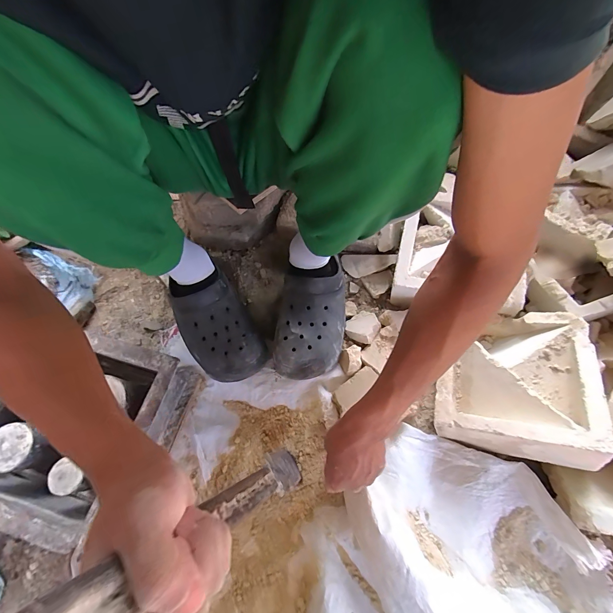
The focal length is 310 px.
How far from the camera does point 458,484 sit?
44.8 cm

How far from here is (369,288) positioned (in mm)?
592

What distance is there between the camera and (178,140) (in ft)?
1.131

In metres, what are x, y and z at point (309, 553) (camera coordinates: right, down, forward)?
(0.005, 0.351, 0.433)

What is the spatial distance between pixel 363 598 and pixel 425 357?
14.61 inches

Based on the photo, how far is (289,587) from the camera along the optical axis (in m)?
0.425

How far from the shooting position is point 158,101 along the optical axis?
24.9 cm

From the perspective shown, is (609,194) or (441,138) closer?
(441,138)

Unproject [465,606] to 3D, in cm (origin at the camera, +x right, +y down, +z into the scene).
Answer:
(20.6, 38.9, 39.1)

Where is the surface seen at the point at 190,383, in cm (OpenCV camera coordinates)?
(-19.9, 13.3, 53.1)

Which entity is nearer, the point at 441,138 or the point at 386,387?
the point at 441,138

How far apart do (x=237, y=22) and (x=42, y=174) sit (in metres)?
0.156

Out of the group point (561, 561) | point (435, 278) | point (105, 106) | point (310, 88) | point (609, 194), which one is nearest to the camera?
point (310, 88)

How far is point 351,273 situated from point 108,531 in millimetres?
519

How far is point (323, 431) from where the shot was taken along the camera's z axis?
0.496 meters

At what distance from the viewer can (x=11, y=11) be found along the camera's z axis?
145 millimetres

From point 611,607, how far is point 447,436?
282 millimetres

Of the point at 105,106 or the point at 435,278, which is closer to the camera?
the point at 105,106

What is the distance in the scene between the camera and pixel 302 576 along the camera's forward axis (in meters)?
0.425

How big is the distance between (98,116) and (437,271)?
293 millimetres

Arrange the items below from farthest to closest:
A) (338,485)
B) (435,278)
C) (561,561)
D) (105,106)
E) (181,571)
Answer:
(561,561), (338,485), (435,278), (105,106), (181,571)

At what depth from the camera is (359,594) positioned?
0.417 meters

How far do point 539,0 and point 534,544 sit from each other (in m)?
0.614
